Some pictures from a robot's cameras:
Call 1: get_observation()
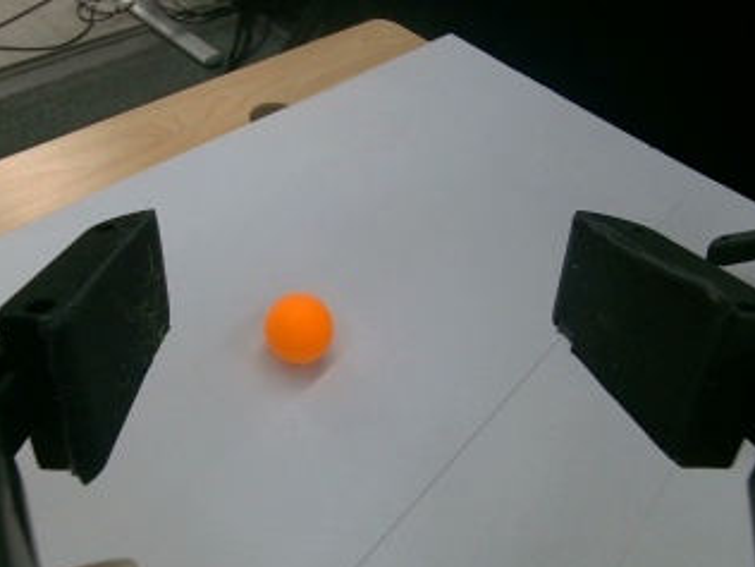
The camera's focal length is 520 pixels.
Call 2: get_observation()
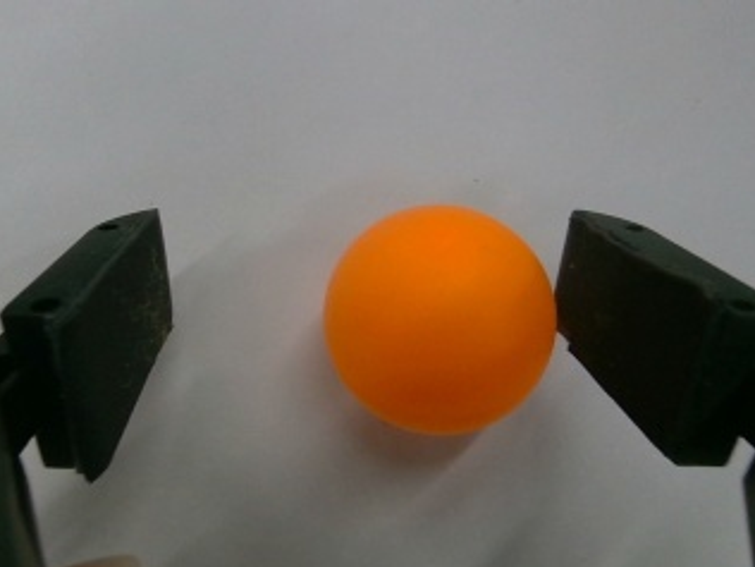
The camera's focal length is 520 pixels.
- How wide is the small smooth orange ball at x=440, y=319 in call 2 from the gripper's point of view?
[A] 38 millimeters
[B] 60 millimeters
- [A]
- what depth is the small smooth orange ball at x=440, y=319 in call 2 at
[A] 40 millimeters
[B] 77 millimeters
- [B]
